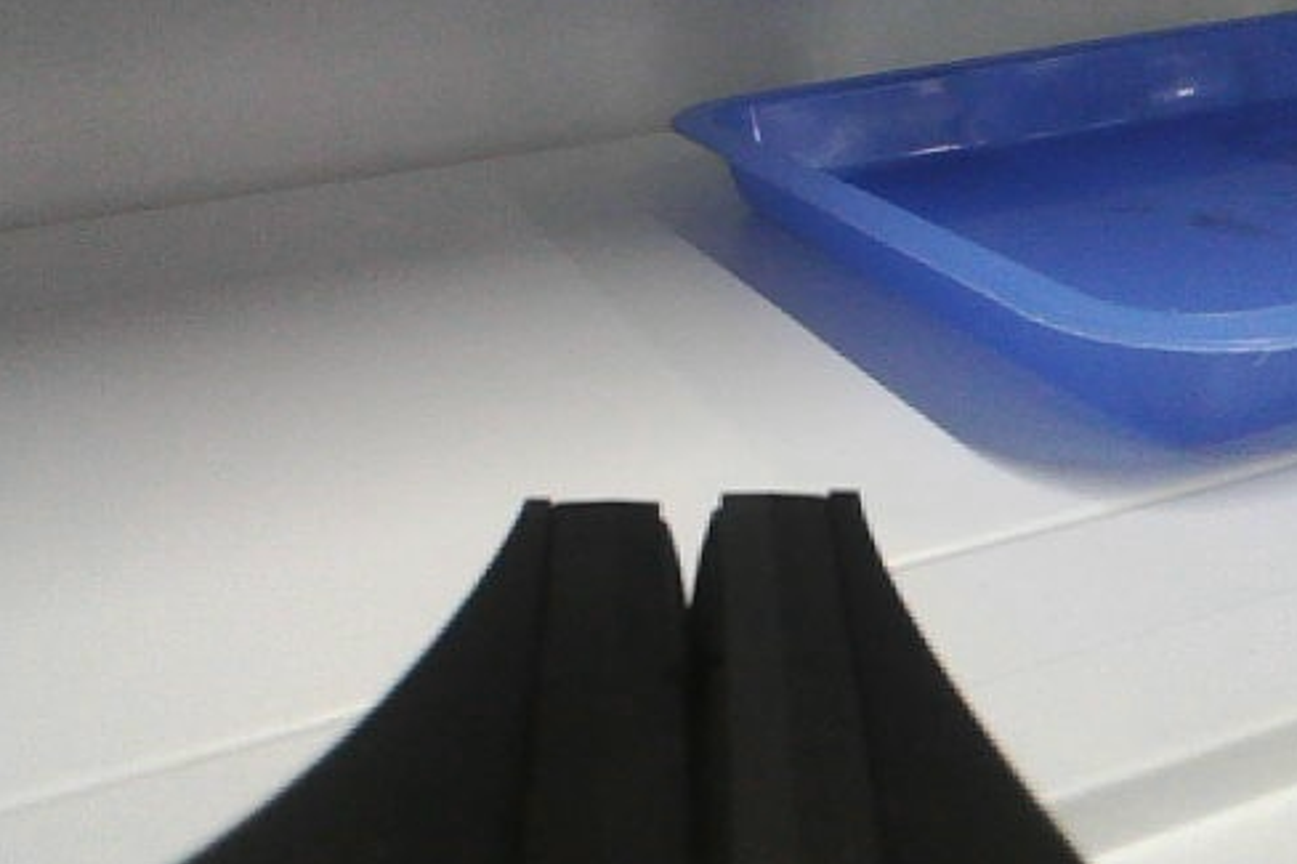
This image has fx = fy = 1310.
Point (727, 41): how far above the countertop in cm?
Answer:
3.3
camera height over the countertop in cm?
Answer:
11.7
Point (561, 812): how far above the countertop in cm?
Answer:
6.4
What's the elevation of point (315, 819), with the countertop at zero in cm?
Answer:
6.7
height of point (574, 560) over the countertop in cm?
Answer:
6.4
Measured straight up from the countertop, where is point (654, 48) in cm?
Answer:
3.4
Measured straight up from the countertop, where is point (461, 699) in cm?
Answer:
6.5
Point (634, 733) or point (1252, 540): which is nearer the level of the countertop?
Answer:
point (1252, 540)
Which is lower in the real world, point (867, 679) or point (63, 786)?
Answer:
point (63, 786)
